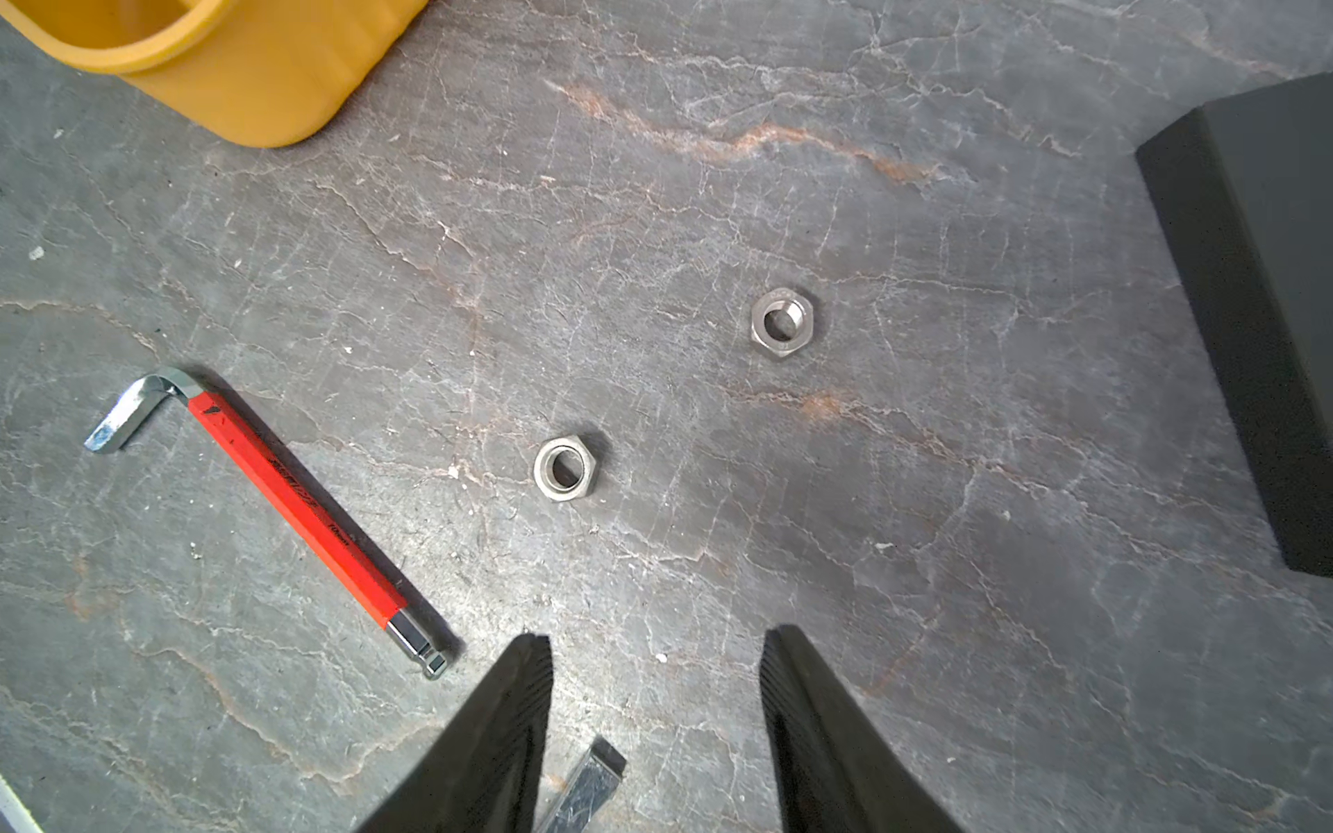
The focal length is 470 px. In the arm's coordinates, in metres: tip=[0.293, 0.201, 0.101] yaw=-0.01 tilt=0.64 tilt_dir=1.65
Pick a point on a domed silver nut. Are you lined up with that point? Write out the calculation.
Domed silver nut: at (784, 310)
Going straight down, the gripper lands at: (673, 584)
Gap right in the picture ~ 0.045 m
Gap up in the picture ~ 0.101 m
Picture right, in the arm's axes = (cos(yaw), sin(yaw)) = (cos(-0.01), sin(-0.01)) = (1.000, -0.010)
Picture up, in the arm's axes = (-sin(yaw), cos(yaw)) = (0.010, 1.000)
Move = gap right * picture right + gap up * picture up = 0.045 * (1.000, -0.010) + 0.101 * (0.010, 1.000) = (0.046, 0.101) m
New position = tip + move = (0.293, 0.201) + (0.046, 0.101) = (0.339, 0.302) m
Length of the move = sqrt(0.046**2 + 0.101**2) = 0.111 m
Lined up (within 0.02 m)? 0.111 >= 0.02, so no
